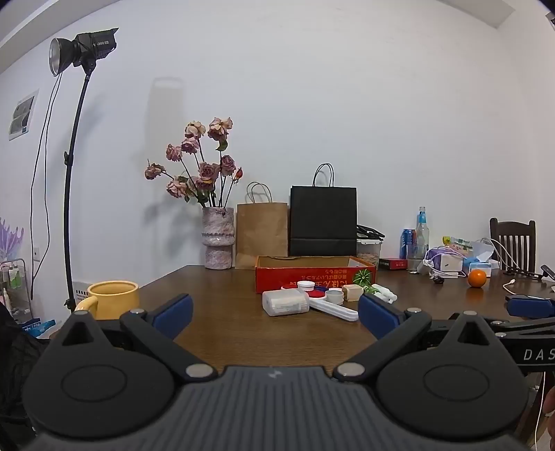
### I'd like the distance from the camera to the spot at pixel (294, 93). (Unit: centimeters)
Approx. 103.8 centimeters.

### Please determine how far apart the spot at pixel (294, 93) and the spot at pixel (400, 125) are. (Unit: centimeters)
Approx. 50.6 centimeters.

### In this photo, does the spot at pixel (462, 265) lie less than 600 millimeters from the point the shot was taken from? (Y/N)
N.

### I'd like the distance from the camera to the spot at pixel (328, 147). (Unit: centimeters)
Approx. 104.5 centimeters.

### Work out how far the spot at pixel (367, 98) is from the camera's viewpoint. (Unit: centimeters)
Approx. 102.8 centimeters.

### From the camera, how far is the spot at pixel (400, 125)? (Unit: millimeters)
Approx. 1028 millimeters.

